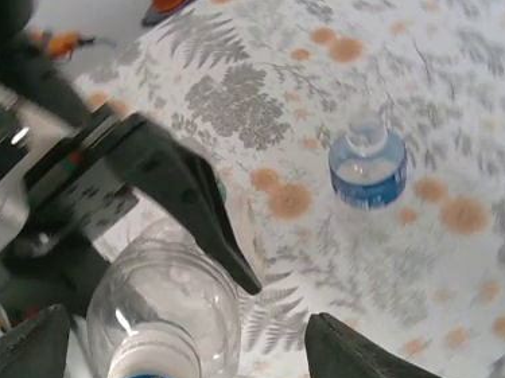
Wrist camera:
Question: When shrinking the frame from the right edge only, which survives the crop longest, the white bottle cap @ column 155, row 370 or the blue-labelled bottle @ column 368, row 155?
Answer: the white bottle cap

Question: First claim: the white bottle cap @ column 155, row 370 is not nearer the camera than the blue-labelled bottle @ column 368, row 155. Second claim: the blue-labelled bottle @ column 368, row 155 is not nearer the camera than the white bottle cap @ column 155, row 370. Which is accurate, the first claim or the second claim?
Answer: the second claim

Question: If a laser dot intended for the white bottle cap @ column 155, row 370 fell on the blue-labelled bottle @ column 368, row 155, would the dot be off to the left or right of where it should be?
Answer: right

Question: In a nearest-first ordering of the blue-labelled bottle @ column 368, row 155 and the white bottle cap @ column 155, row 370 by distance from the camera, would placing the white bottle cap @ column 155, row 370 second be wrong or correct?
Answer: wrong

